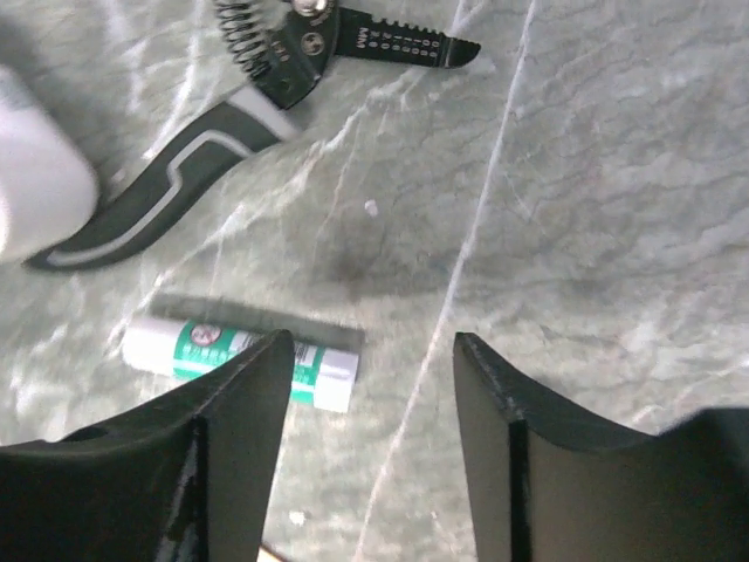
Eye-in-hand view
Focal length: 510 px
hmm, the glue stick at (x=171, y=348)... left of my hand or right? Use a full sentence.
To center on the glue stick at (x=171, y=348), the arm must translate left.

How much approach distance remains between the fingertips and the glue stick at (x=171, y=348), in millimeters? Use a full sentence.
Along where the gripper points, the separation between its tips and the glue stick at (x=171, y=348) is 11mm.

